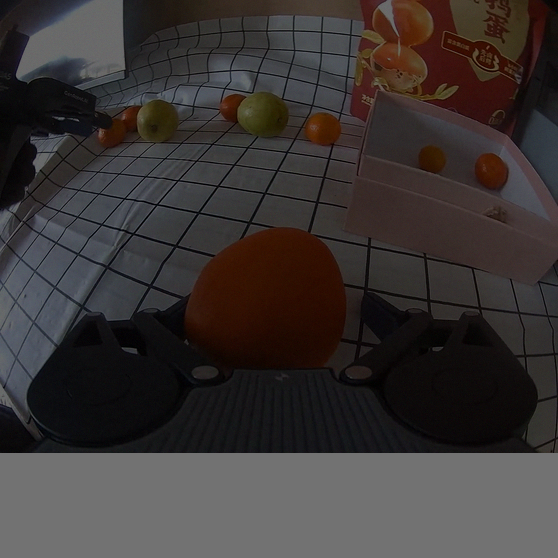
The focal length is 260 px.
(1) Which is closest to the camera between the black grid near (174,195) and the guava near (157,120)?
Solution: The black grid is closest.
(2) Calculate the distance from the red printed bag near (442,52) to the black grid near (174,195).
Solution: About 35.0 centimeters.
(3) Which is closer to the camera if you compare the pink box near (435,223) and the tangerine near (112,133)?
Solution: The nearer one is the pink box.
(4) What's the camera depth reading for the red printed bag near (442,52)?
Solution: 21.2 centimeters, roughly.
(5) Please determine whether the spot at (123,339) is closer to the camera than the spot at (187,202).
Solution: Yes
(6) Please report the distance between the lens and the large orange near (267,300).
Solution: Somewhere near 8.7 centimeters.
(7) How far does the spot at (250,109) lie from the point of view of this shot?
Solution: Depth: 27.8 centimeters.
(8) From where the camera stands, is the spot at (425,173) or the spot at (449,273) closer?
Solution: The spot at (425,173), it seems.
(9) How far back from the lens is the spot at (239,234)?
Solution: Its depth is about 19.7 centimeters.
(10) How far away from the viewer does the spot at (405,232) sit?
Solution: Its depth is about 17.6 centimeters.
